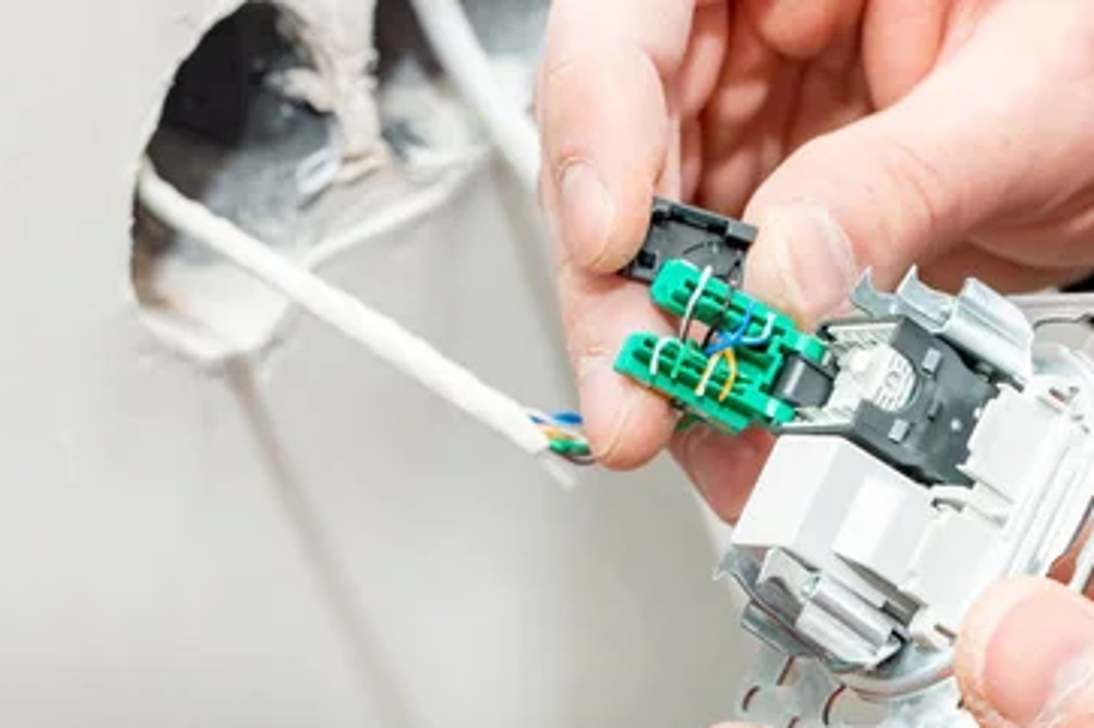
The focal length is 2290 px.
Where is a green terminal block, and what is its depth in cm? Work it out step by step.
Location: (720, 357)
Endpoints: (651, 294), (793, 409)
Apparent size = √((793 - 651)² + (409 - 294)²) = 183 px
Real size ≈ 2.9 cm
Depth = focal length × real size / apparent size = 2290 × 2.9 / 183 = 36.3 cm
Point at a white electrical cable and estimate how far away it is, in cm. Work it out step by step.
Location: (349, 318)
Endpoints: (140, 182), (569, 475)
Apparent size = √((569 - 140)² + (475 - 182)²) = 520 px
Real size ≈ 8.8 cm
Depth = focal length × real size / apparent size = 2290 × 8.8 / 520 = 38.8 cm
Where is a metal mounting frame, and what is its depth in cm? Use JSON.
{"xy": [1065, 530], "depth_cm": 34.0}
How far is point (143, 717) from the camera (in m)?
0.404
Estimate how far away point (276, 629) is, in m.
0.428
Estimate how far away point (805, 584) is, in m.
0.336
